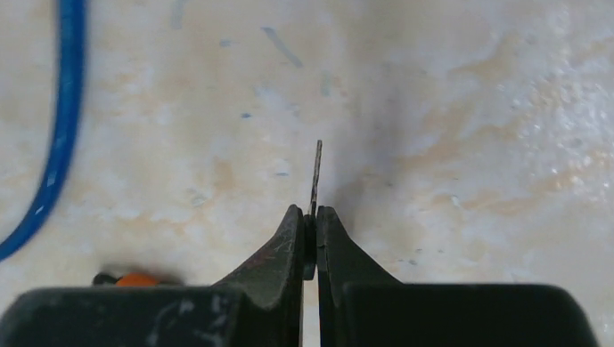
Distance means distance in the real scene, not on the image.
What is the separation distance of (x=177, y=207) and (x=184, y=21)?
0.104 m

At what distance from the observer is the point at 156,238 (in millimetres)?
246

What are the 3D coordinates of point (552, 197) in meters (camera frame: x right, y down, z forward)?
(0.102, 0.010, 0.155)

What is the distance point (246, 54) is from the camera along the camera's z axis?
180 millimetres

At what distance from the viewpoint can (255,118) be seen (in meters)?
0.190

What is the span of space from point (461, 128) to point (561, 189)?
0.158 feet

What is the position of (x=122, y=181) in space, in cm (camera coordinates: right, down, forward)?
(-11.1, 0.5, 23.8)

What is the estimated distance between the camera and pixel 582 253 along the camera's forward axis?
159mm

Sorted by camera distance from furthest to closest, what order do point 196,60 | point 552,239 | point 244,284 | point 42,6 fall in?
point 42,6
point 196,60
point 552,239
point 244,284

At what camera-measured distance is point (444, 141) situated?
0.162 m

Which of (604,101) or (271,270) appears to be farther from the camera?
(604,101)

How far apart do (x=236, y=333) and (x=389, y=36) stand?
145 mm

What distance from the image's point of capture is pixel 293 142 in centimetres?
18.8

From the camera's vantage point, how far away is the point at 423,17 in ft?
0.485

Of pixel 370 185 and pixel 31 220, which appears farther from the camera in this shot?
pixel 31 220

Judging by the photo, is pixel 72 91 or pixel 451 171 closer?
pixel 451 171

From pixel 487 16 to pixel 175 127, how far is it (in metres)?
0.159

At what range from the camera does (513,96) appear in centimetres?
14.7

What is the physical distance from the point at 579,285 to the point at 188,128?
0.202m

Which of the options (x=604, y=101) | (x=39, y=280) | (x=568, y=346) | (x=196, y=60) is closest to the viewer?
(x=568, y=346)

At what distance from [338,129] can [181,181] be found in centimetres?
9.9

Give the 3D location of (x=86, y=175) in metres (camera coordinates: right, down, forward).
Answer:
(-0.137, 0.001, 0.246)

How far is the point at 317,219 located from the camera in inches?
5.03
